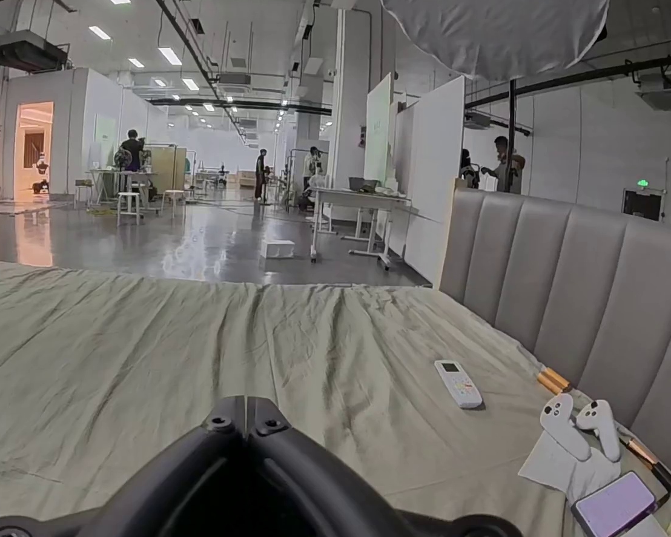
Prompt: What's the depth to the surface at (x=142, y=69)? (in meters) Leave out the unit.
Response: 6.16

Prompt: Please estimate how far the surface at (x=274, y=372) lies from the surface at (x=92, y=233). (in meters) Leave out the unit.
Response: 4.16

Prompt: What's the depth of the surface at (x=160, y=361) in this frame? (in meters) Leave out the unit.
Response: 0.52

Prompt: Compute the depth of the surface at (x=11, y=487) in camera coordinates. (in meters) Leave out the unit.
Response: 0.19

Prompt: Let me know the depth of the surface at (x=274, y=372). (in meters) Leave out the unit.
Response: 0.56

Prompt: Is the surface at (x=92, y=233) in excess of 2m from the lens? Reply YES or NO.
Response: YES.

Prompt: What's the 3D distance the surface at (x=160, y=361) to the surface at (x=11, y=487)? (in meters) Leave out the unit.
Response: 0.33

